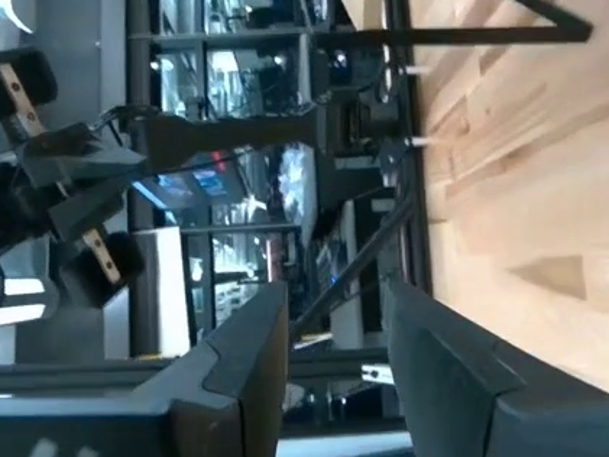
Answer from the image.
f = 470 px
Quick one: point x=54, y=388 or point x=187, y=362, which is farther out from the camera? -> Point x=54, y=388, I'd say.
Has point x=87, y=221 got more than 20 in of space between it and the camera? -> nope
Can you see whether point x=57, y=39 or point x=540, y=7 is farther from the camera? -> The farther one is point x=57, y=39.
